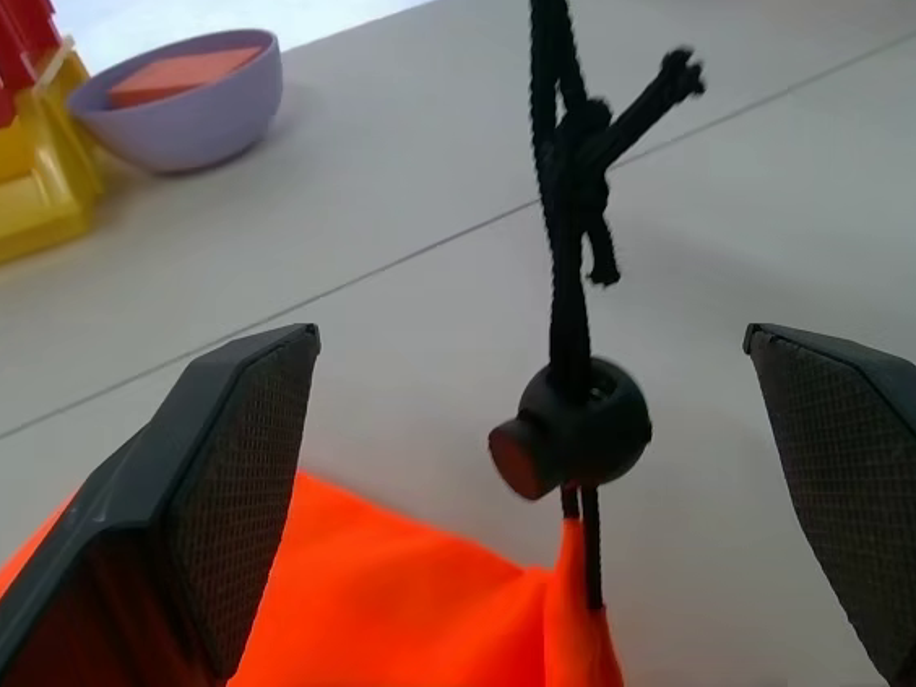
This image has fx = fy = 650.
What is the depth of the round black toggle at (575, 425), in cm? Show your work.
Real size: about 2.7 cm
Edge pixels: (489, 446), (647, 409)
Size in the image = sqrt((647 - 489)^2 + (446 - 409)^2) = 162 px
Depth = focal length * real size / size in the image = 650 * 2.7 / 162 = 10.8 cm
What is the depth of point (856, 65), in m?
0.366
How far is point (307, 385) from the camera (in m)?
0.097
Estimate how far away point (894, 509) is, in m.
0.067
